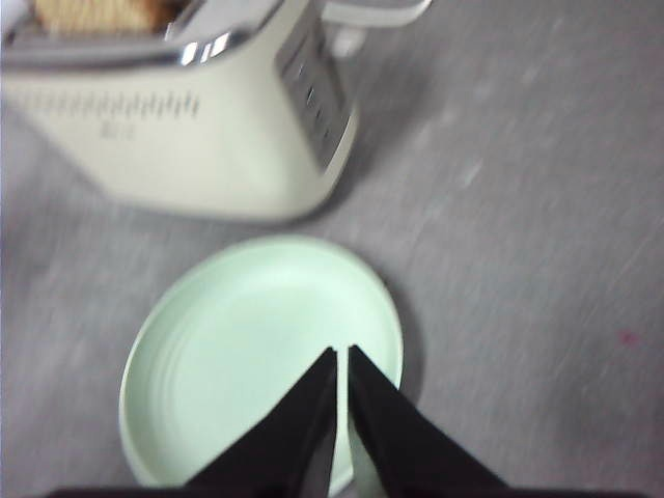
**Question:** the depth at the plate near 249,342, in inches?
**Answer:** 13.9 in

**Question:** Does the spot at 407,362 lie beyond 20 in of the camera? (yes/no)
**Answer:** No

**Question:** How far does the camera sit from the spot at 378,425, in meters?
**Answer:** 0.081 m

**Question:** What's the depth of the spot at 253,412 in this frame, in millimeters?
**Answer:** 322 mm

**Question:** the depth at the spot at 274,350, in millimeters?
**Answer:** 345 mm

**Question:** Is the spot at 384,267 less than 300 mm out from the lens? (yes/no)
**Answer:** No

